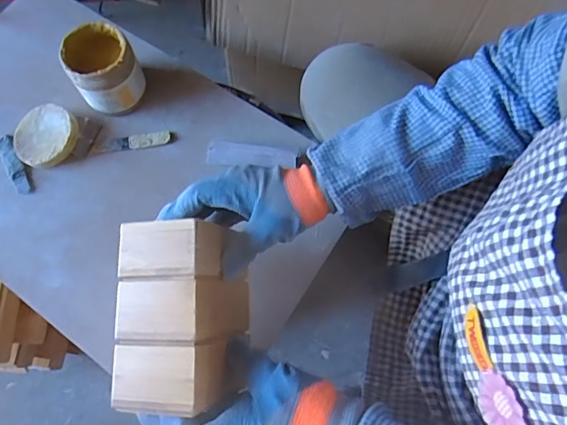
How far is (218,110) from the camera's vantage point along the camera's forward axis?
2.018ft

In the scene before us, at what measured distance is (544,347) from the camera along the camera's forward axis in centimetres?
26.7

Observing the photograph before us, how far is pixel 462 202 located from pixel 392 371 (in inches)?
8.19

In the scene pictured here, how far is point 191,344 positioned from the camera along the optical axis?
37.6 centimetres

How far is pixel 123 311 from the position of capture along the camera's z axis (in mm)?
393

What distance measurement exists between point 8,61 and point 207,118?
1.039ft

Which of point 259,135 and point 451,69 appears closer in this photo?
point 451,69

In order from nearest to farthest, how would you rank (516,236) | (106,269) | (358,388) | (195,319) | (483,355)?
(516,236), (483,355), (195,319), (106,269), (358,388)

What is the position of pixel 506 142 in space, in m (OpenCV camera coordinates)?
(0.187, -0.061, 0.402)

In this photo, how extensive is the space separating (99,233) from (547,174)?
466 millimetres

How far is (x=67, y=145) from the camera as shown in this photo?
566 millimetres

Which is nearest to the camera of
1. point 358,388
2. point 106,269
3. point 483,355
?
point 483,355

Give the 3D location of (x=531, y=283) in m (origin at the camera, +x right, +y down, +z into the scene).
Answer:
(0.132, 0.036, 0.267)

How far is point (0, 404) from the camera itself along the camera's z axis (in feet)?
2.848

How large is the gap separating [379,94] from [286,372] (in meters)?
0.320

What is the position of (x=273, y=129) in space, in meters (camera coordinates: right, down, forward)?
(-0.015, -0.112, 0.605)

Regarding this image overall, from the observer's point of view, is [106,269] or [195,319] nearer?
[195,319]

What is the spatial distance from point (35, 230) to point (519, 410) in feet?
1.685

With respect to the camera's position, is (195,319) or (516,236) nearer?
(516,236)

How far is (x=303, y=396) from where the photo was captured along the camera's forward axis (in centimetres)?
37.6

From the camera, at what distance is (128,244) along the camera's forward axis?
0.400m

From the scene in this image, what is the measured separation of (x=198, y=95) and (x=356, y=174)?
1.011 ft

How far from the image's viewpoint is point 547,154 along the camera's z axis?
1.053ft
